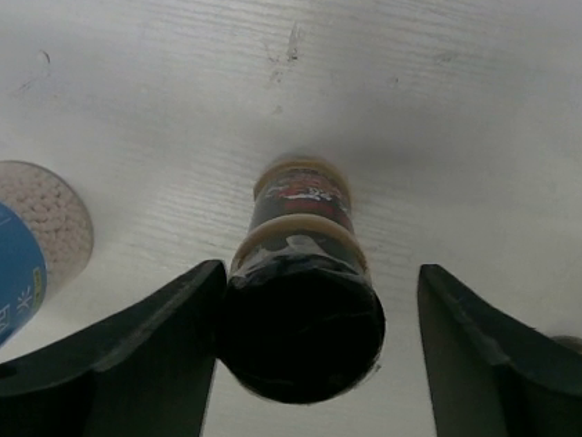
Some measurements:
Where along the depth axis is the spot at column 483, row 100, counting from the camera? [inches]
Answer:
Estimated at 8.3 in.
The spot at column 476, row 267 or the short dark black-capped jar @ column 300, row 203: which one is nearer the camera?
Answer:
The short dark black-capped jar @ column 300, row 203 is nearer the lens.
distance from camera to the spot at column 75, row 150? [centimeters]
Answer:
Around 23.1 cm.
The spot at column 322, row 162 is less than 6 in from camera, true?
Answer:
No.
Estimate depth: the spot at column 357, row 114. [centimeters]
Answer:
I'd say 21.7 cm.
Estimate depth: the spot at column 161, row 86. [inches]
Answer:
About 8.6 in.
